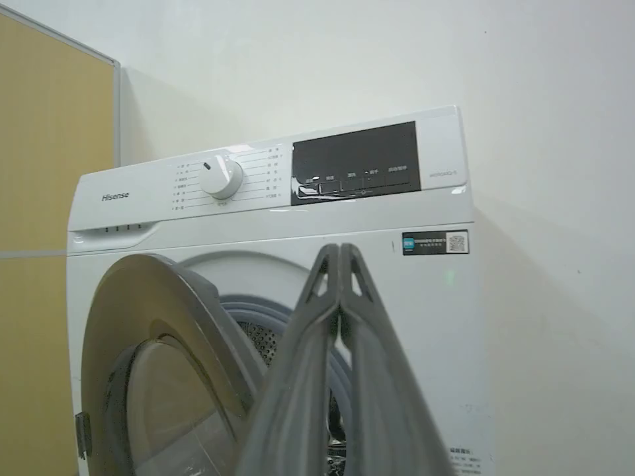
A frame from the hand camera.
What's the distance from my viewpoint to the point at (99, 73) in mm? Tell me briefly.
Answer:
Approximately 1045 millimetres.
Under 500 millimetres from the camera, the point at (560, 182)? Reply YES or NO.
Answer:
NO
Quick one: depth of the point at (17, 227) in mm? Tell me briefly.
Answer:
Estimated at 846 millimetres.
